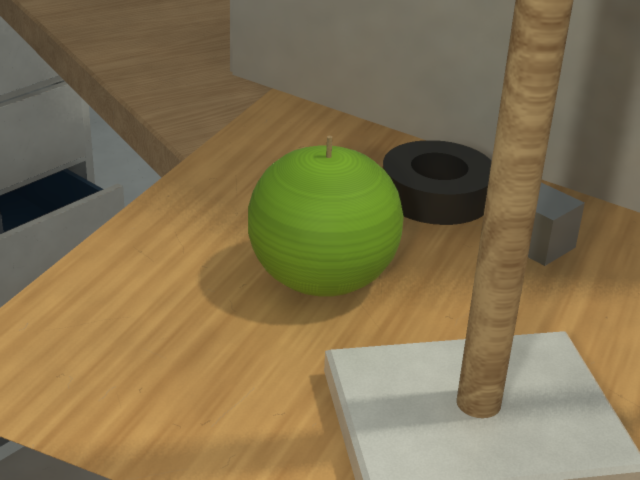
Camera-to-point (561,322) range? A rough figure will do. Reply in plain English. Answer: The camera is 498 millimeters from point (561,322).
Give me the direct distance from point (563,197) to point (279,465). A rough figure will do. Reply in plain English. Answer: Around 223 millimeters.
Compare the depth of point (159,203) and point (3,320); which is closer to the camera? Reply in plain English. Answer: Point (3,320) is in front.
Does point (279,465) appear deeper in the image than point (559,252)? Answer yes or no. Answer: no
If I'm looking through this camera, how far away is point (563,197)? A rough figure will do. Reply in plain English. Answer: Maybe 544 millimeters.
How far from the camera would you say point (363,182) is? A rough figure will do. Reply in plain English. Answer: Close to 474 millimeters.
